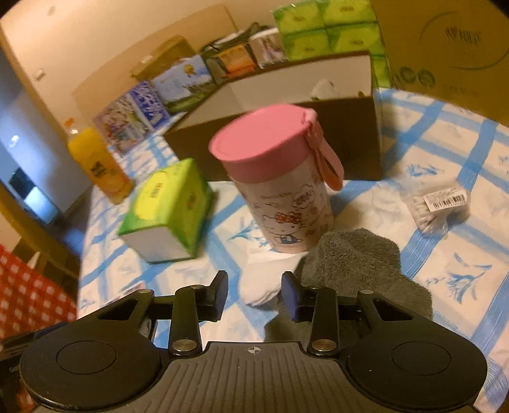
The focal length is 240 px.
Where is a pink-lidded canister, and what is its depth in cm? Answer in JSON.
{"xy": [274, 151], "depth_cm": 17.0}
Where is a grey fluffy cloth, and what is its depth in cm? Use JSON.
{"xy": [347, 261], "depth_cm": 16.7}
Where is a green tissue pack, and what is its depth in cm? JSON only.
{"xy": [161, 225], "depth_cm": 27.0}
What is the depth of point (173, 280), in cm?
30.7
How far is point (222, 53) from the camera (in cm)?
67.7
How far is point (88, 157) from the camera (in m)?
0.477
